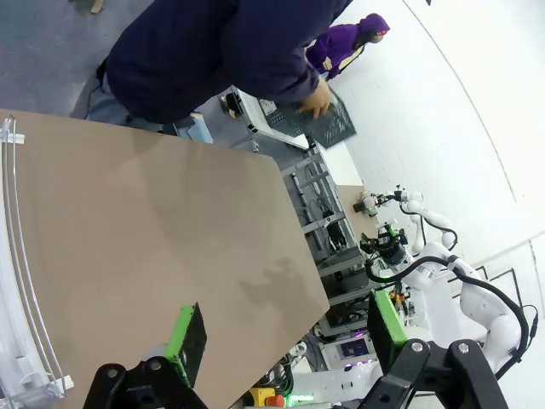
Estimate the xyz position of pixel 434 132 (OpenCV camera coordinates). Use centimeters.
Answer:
(203.6, -97.1, 347.0)

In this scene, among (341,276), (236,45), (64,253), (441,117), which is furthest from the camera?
(441,117)

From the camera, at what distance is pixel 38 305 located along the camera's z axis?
312 mm

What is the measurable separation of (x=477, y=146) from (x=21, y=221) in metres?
4.07

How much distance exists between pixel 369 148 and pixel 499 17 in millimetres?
2849

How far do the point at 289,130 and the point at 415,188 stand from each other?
2.78 m

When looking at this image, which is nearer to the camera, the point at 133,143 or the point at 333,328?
the point at 133,143

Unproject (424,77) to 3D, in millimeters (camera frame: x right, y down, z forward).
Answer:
(2014, -1765, 3535)

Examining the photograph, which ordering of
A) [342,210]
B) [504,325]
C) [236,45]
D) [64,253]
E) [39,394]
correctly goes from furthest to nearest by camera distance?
[342,210] > [504,325] > [236,45] > [64,253] > [39,394]

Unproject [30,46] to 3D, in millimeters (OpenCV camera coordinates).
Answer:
(-1312, -878, 1116)

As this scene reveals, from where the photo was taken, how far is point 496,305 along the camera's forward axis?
2.177 ft

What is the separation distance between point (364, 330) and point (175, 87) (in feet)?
7.95

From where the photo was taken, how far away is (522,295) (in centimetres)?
268.9

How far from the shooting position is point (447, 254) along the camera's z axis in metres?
0.89

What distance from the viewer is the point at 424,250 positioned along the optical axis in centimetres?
92.1

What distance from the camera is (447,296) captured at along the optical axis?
2.24m

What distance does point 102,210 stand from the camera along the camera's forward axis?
0.46 meters

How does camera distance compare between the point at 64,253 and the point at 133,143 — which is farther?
the point at 133,143

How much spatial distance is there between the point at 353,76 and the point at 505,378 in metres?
4.33

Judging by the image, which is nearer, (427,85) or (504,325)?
(504,325)

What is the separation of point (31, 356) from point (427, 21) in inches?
195.17

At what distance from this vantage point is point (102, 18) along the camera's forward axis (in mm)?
1669

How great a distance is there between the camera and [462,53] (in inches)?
126.39
